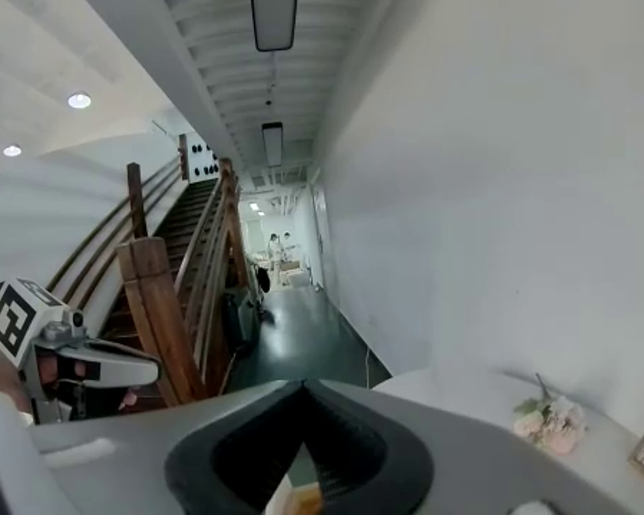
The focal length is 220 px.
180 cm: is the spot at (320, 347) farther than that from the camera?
Yes
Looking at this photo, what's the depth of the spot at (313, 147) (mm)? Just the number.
3333
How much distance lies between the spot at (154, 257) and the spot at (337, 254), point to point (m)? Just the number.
2.281
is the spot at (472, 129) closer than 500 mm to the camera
No
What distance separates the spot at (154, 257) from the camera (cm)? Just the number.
74.7
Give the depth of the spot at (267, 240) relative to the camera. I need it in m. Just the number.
5.292
